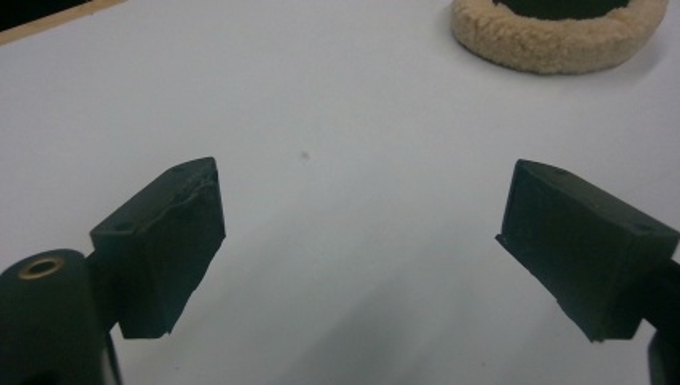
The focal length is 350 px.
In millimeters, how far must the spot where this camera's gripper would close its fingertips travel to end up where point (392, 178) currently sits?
75

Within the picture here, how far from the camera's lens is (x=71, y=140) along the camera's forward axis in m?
0.220

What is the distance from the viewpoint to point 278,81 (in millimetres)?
245

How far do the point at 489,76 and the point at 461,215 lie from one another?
121 mm

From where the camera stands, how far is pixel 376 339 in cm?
12.9

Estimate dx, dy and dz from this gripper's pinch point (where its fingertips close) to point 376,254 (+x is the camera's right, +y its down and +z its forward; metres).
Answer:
(0.011, 0.031, 0.044)

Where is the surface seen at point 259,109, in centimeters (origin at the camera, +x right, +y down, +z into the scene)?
(-5.3, -5.4, 22.6)

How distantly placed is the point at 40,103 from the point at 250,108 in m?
0.161

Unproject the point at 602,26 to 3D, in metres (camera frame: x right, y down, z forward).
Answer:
(0.155, -0.099, 0.205)

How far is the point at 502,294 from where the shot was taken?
0.137 metres

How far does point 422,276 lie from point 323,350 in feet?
0.162

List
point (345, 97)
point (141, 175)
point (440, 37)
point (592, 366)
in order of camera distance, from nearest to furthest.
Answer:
1. point (592, 366)
2. point (141, 175)
3. point (345, 97)
4. point (440, 37)

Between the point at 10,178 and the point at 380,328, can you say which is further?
the point at 10,178

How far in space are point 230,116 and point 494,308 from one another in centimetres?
18.4

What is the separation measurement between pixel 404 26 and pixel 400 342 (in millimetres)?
250

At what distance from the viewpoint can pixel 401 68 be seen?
0.245 metres

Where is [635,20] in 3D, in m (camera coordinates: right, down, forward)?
(0.175, -0.102, 0.205)

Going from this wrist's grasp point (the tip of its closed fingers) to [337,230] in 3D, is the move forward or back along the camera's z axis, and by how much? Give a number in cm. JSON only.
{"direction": "forward", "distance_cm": 5.4}

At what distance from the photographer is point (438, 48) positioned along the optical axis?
0.848 feet

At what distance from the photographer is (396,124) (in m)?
0.206

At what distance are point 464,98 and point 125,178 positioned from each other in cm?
20.5

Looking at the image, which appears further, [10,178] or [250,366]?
[10,178]

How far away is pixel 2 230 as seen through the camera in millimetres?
176

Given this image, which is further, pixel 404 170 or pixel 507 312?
pixel 404 170

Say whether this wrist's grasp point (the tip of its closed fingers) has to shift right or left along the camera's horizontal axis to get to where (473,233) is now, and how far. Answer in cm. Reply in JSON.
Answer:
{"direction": "right", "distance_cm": 5.5}

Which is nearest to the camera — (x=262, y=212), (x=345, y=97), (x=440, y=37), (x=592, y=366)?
(x=592, y=366)

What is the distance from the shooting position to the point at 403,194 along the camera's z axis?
17.2 centimetres
